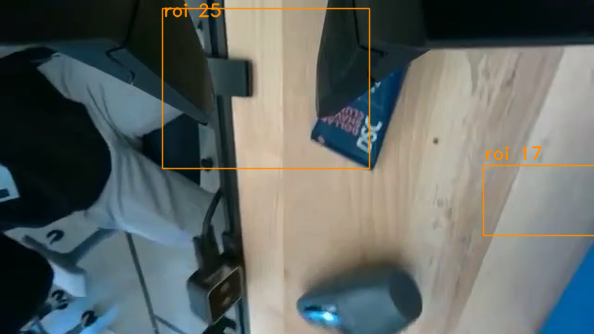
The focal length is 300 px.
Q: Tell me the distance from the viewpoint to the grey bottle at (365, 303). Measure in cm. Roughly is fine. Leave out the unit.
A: 19
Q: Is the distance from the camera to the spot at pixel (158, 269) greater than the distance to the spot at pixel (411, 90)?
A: Yes
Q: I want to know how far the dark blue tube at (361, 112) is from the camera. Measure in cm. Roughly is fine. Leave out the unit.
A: 17
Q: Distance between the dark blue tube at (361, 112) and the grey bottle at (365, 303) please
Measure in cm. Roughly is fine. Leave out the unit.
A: 12
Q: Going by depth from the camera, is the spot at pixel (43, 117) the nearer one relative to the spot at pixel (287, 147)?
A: No
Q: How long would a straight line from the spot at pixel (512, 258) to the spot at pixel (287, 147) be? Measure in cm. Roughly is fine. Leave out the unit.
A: 15
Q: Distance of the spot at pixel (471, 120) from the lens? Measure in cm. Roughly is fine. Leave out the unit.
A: 16
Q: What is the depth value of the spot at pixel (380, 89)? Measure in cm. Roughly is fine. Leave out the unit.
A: 16
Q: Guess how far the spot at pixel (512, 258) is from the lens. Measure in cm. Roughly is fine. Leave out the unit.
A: 17
